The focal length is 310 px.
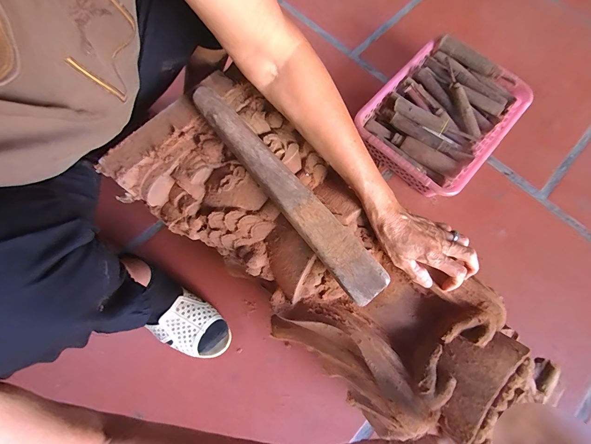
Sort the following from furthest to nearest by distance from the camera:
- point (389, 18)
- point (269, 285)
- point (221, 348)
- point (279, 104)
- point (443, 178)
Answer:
1. point (389, 18)
2. point (443, 178)
3. point (221, 348)
4. point (269, 285)
5. point (279, 104)

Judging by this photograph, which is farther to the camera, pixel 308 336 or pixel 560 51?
pixel 560 51

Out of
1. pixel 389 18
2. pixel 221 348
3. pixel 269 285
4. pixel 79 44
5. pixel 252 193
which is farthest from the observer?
pixel 389 18

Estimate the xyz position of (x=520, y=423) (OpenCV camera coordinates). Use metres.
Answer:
(0.319, 0.285, 0.443)

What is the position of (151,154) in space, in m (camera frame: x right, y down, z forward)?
(-0.188, -0.088, 0.407)

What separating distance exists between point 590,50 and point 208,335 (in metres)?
1.149

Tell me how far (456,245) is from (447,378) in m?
0.166

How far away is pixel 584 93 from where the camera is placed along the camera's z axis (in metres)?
0.758

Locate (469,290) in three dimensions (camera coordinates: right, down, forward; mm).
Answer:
(237, 93, 426)

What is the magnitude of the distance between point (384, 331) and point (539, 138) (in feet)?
2.088

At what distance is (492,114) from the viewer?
615 millimetres

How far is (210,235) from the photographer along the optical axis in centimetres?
44.2

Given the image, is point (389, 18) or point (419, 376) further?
point (389, 18)

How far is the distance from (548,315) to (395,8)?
81.1cm

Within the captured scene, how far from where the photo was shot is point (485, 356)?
15.37 inches

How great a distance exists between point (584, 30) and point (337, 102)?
3.128 ft

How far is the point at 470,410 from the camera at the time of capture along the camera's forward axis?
36.9cm

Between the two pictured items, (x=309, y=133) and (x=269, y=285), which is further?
(x=269, y=285)

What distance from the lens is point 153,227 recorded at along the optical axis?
610 mm

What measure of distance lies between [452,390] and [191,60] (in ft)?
1.916

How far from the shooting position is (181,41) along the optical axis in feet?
1.444

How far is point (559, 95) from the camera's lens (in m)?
0.777

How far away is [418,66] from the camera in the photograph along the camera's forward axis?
0.675 metres
